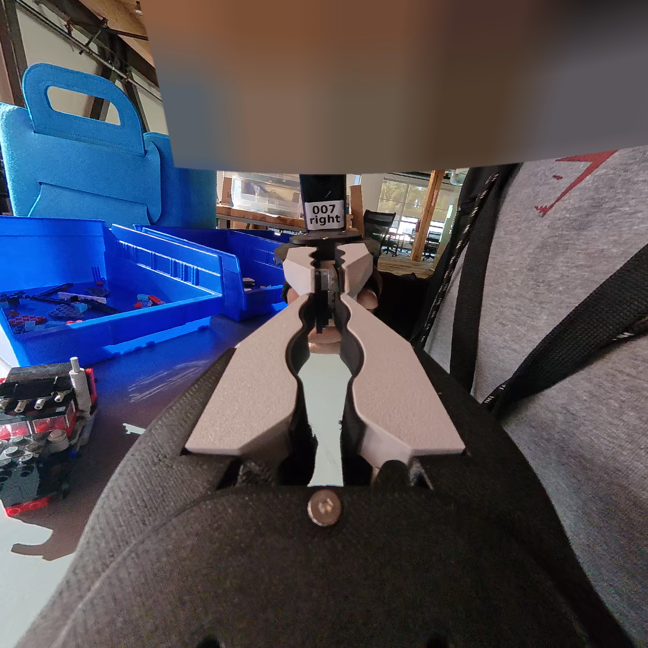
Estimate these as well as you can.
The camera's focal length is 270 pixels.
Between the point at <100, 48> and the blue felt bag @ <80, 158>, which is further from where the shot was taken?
The point at <100, 48> is further away.
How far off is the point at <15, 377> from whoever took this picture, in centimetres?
Maybe 17 centimetres.
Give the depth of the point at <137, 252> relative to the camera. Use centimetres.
44 centimetres from the camera.
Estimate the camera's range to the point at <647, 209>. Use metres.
0.11 metres or so.
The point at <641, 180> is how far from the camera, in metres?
It's 0.11 metres away.
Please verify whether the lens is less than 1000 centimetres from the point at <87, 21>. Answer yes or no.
Yes.
